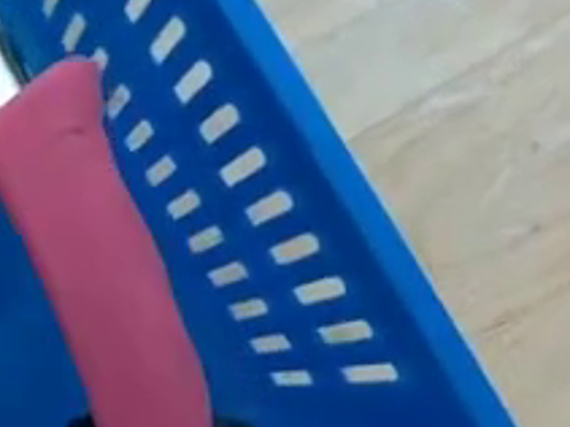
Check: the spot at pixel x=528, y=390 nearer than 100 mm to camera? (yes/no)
no
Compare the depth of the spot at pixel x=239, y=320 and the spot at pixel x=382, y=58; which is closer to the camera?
The spot at pixel x=239, y=320, I think.
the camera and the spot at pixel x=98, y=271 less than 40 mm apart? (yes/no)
no
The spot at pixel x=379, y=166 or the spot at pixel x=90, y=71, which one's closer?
The spot at pixel x=90, y=71 is nearer.
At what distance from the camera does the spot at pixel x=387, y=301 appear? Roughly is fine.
I'd say 120 mm.
